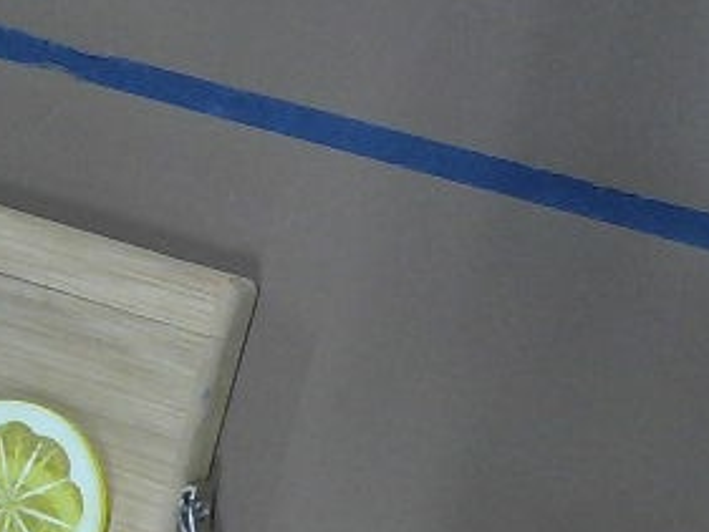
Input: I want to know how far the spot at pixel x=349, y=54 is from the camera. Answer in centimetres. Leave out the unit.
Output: 35.5
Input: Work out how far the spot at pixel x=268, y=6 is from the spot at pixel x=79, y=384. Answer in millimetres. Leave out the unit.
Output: 125
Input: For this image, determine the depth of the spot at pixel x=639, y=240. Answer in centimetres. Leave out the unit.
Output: 32.4
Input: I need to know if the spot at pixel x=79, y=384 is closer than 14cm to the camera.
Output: Nope.
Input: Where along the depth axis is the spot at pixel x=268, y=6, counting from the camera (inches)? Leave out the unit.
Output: 14.3
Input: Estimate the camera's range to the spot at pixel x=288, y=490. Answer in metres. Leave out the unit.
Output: 0.353
